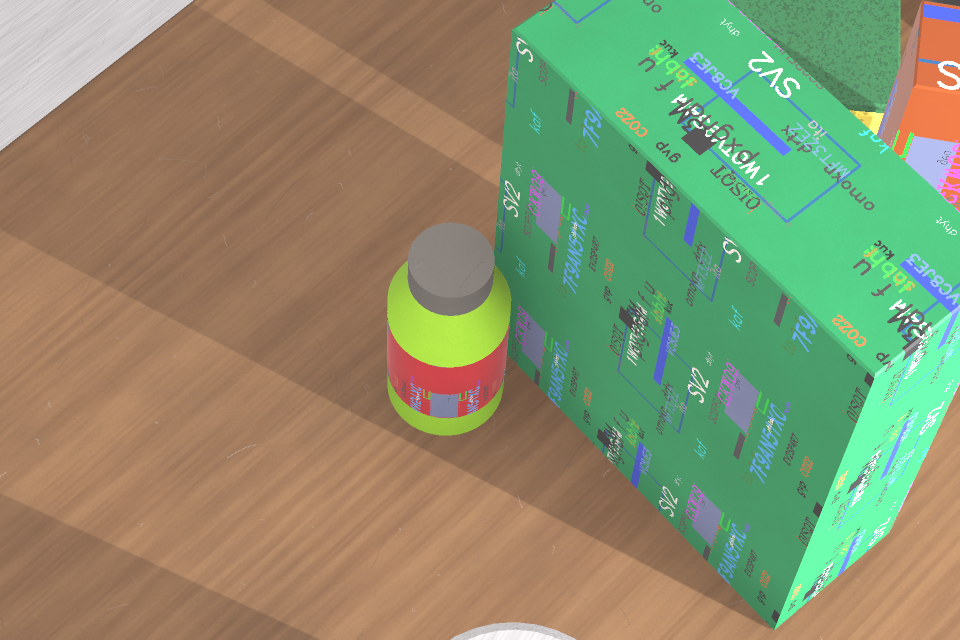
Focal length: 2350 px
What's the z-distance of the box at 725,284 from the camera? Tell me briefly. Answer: Around 71.6 cm.
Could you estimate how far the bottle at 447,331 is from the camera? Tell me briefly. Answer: Around 82.2 cm.
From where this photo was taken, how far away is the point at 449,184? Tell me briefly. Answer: Roughly 93.8 cm.
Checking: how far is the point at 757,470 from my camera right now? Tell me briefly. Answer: The camera is 77.9 cm from the point at 757,470.
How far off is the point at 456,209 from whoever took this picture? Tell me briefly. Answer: It's 93.2 cm away.
